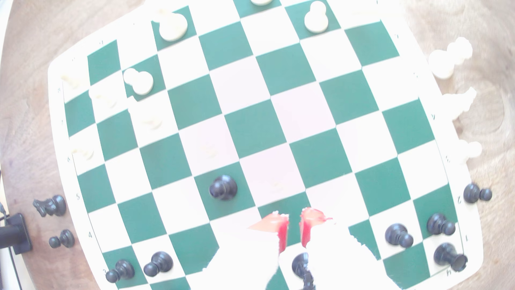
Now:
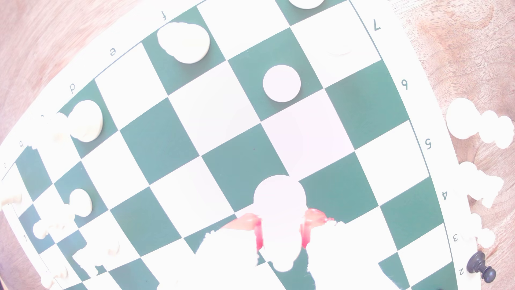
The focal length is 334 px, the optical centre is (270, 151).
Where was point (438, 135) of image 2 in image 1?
[423, 72]
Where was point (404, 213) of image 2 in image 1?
[402, 123]
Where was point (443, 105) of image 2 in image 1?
[426, 53]
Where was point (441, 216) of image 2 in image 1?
[432, 134]
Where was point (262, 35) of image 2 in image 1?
out of view
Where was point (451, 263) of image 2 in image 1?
[448, 185]
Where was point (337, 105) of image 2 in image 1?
[353, 39]
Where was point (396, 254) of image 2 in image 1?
[397, 159]
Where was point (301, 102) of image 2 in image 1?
[330, 34]
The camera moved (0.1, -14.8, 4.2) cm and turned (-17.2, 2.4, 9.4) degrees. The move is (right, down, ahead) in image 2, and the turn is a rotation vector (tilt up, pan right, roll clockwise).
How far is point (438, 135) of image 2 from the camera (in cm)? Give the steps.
Same point in image 1: (423, 72)
Lens distortion: too large to triangulate
Depth by eye ≈ 17.6 cm
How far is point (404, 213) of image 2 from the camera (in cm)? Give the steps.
Same point in image 1: (402, 123)
Lens distortion: too large to triangulate
Depth by eye ≈ 18.7 cm
